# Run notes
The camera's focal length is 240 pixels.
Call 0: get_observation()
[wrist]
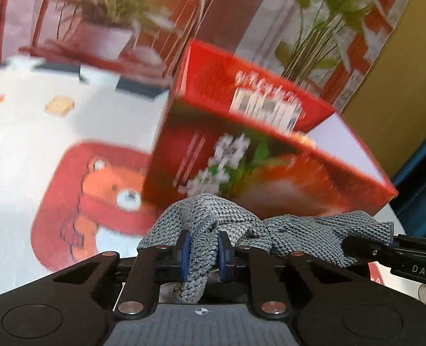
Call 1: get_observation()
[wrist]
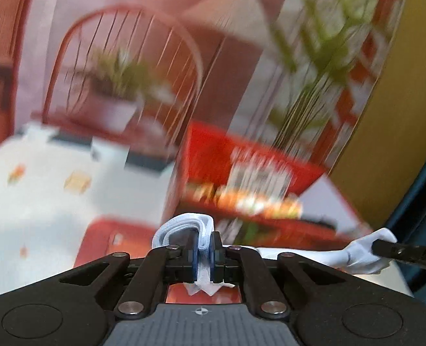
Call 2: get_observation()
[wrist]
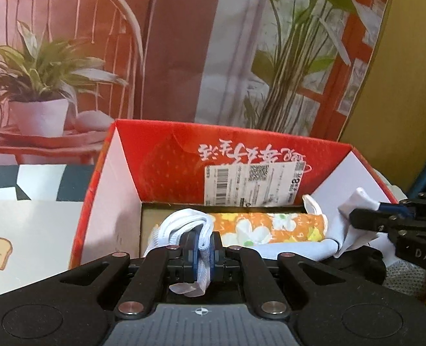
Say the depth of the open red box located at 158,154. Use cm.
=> 25.7 cm
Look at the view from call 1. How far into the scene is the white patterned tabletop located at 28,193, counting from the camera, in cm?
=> 29.5 cm
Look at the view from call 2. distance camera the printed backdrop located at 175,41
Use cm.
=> 37.4 cm
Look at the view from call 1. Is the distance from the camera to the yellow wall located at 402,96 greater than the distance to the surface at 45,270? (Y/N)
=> Y
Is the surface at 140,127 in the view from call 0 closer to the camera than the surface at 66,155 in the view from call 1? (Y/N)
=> Y
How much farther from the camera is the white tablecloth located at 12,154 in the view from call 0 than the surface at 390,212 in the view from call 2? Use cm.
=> 4.4 cm
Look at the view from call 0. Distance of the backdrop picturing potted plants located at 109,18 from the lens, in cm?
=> 45.6 cm
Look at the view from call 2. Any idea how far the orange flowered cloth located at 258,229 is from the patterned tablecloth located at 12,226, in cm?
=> 31.3 cm
